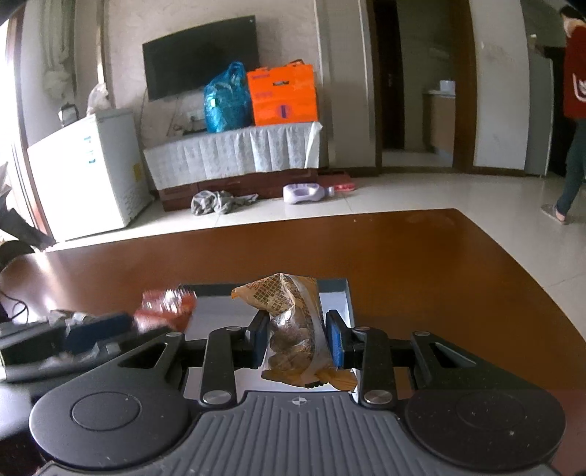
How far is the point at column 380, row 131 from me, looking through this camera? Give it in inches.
77.4 in
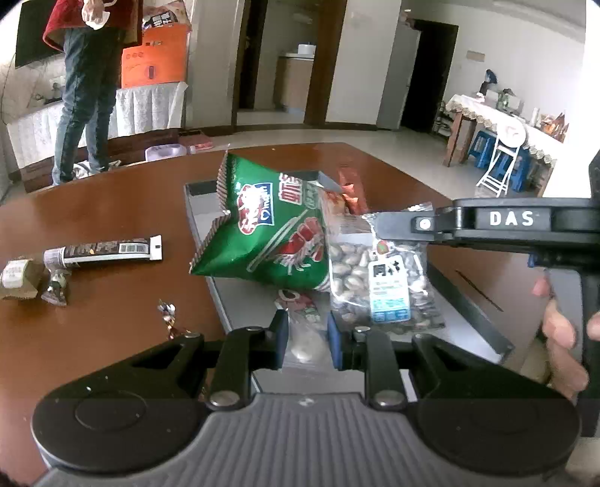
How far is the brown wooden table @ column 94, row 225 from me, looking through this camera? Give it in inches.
10.5 in
